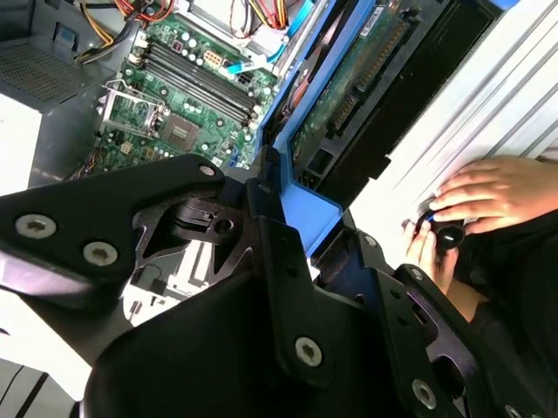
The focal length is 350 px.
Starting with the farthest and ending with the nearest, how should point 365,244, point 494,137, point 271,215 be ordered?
point 494,137 > point 365,244 > point 271,215

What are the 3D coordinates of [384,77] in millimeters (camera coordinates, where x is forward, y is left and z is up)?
(115, -36, 44)

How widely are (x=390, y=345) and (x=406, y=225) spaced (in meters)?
0.481

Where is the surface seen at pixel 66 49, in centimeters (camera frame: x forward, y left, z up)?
(39.2, 24.3, 18.2)

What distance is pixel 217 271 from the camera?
0.361ft

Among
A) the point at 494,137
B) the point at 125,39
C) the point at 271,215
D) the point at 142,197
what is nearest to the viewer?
the point at 142,197

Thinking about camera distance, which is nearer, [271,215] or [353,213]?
[271,215]

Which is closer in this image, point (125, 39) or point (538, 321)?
point (125, 39)

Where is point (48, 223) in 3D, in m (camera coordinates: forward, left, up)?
(0.067, 0.045, -0.003)

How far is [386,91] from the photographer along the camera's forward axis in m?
0.116

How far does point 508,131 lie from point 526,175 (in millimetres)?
62

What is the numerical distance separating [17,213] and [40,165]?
1.052 feet

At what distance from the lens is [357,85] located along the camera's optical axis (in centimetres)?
12.4

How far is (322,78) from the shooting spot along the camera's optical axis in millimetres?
150

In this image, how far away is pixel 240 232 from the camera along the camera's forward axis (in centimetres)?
11.3

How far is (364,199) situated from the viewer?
504 millimetres

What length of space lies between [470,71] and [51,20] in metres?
0.484

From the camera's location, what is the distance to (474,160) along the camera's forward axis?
46.8cm

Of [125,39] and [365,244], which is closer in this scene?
[365,244]

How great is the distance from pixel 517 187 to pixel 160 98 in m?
0.462

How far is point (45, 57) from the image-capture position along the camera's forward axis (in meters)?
0.356

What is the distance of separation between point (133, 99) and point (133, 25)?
3.08 inches

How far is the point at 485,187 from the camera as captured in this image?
17.43 inches
